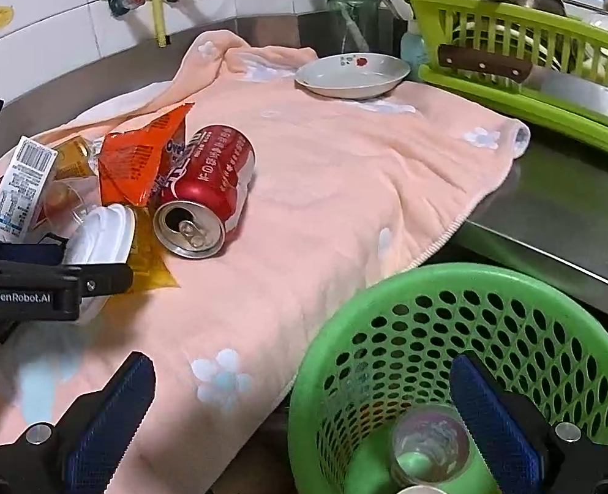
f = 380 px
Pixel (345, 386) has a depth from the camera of 0.300 m.
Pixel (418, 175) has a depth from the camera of 0.340 m.
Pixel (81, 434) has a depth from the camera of 0.067 m.
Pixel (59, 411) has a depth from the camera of 0.185 m.
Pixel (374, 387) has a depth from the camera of 0.352 m.
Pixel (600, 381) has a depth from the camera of 0.226 m.
